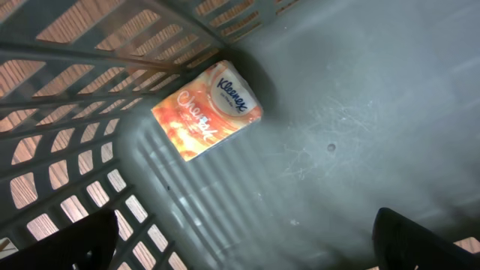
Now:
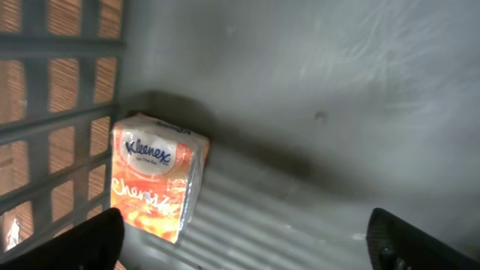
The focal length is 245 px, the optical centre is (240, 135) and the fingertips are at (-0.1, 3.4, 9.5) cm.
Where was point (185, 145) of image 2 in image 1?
[259, 109]
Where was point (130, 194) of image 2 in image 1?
[191, 111]
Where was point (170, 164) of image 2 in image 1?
[241, 113]
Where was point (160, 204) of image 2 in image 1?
[207, 131]
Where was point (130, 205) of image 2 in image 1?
[181, 116]
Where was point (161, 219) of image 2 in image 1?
[196, 141]
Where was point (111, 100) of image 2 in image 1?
[230, 42]
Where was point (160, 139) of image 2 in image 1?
[247, 94]
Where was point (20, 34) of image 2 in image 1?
out of view
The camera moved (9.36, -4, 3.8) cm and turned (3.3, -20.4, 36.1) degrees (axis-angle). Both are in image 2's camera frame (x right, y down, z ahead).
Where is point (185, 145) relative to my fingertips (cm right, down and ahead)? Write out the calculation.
Same point in image 1: (259, 109)
Lens distortion: small
With the camera's turn undone = (259, 109) rotated by (-3.3, 20.4, -36.1) degrees = (330, 86)
Disparity in x = 330 - 185 = 145 px
Pixels from centre = 330 - 240 = 90 px
Depth = (focal length * move right - pixels from centre * move ahead) / disparity = (245 * 9.36 - 90 * 3.8) / 145 = (2293.2 - 342) / 145 = 1951.2 / 145 = 13.5 cm
Right of the camera = (x - centre x) * depth / focal length = (185 - 240) * 13.5 / 245 = -3.0 cm
Down from the camera = (y - centre y) * depth / focal length = (145 - 135) * 13.5 / 245 = 0.6 cm
From the fingertips = (right, down, depth) - fingertips = (-3.0, 0.6, 13.5) - (-0.1, 3.4, 9.5) = (-2.9, -2.8, 4.0) cm
Between the fingers? no
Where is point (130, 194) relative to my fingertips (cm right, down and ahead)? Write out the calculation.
Same point in image 1: (191, 111)
Lens distortion: small
With the camera's turn undone = (191, 111) rotated by (-3.3, 20.4, -36.1) degrees = (273, 131)
Disparity in x = 273 - 130 = 143 px
Pixels from centre = 273 - 240 = 33 px
Depth = (focal length * move right - pixels from centre * move ahead) / disparity = (245 * 9.36 - 33 * 3.8) / 143 = (2293.2 - 125.4) / 143 = 2167.8 / 143 = 15.2 cm
Right of the camera = (x - centre x) * depth / focal length = (130 - 240) * 15.2 / 245 = -6.8 cm
Down from the camera = (y - centre y) * depth / focal length = (194 - 135) * 15.2 / 245 = 3.7 cm
From the fingertips = (right, down, depth) - fingertips = (-6.8, 3.7, 15.2) - (-0.1, 3.4, 9.5) = (-6.7, 0.3, 5.7) cm
Between the fingers? no
